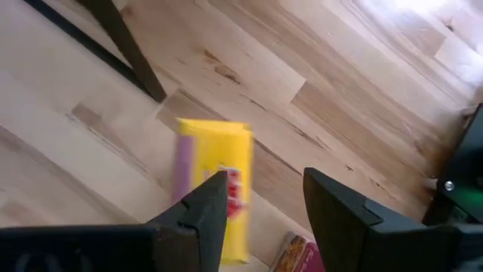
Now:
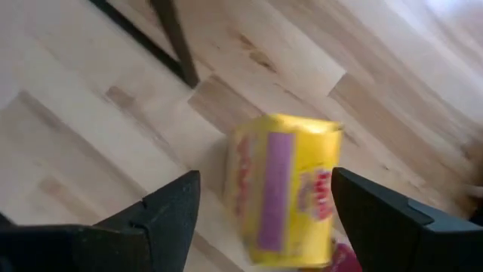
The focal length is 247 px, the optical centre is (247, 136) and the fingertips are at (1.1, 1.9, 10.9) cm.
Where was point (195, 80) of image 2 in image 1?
[162, 95]
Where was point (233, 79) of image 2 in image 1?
[200, 92]
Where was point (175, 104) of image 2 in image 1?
[143, 119]
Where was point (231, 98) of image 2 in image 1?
[198, 110]
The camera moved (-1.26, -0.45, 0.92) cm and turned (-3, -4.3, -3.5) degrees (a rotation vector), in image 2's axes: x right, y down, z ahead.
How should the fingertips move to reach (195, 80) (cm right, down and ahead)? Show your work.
Match in image 1: (162, 95)
Lens distortion: small
Without the rotation = (162, 95) rotated by (3, 4.3, 3.5) degrees = (184, 78)
Shift in x = 184 - 195 = -11 px
Pixels from centre = 184 - 247 = -63 px
Depth = (focal length × move right - pixels from centre × move ahead) / shift = (247 × (-1.26) - (-63) × 0.92) / (-11) = (-311.22 - (-57.96)) / (-11) = -253.26 / (-11) = 23.0 cm
Right of the camera = (x - centre x) × depth / focal length = (195 - 247) × 23.0 / 247 = -4.8 cm
Down from the camera = (y - centre y) × depth / focal length = (80 - 136) × 23.0 / 247 = -5.2 cm
Offset = (right, down, depth) - fingertips = (-4.8, -5.2, 23.0) - (1.1, 1.9, 10.9) = (-5.9, -7.1, 12.1) cm
Is that point where the fingertips would close? no
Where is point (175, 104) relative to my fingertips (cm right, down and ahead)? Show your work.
Match in image 1: (143, 119)
Lens distortion: small
Without the rotation = (143, 119) rotated by (3, 4.3, 3.5) degrees = (165, 101)
Shift in x = 165 - 175 = -10 px
Pixels from centre = 165 - 247 = -82 px
Depth = (focal length × move right - pixels from centre × move ahead) / shift = (247 × (-1.26) - (-82) × 0.92) / (-10) = (-311.22 - (-75.44)) / (-10) = -235.78 / (-10) = 23.6 cm
Right of the camera = (x - centre x) × depth / focal length = (175 - 247) × 23.6 / 247 = -6.9 cm
Down from the camera = (y - centre y) × depth / focal length = (104 - 136) × 23.6 / 247 = -3.1 cm
Offset = (right, down, depth) - fingertips = (-6.9, -3.1, 23.6) - (1.1, 1.9, 10.9) = (-8.0, -5.0, 12.7) cm
Is that point where the fingertips would close? no
